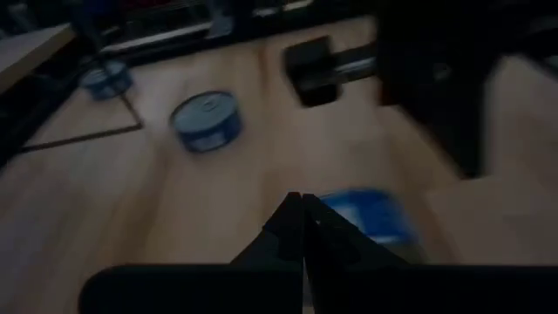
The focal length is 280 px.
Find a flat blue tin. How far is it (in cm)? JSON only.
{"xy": [207, 120], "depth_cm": 32.6}
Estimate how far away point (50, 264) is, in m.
0.261
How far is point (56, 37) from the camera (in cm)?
28.3
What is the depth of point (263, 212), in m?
0.257
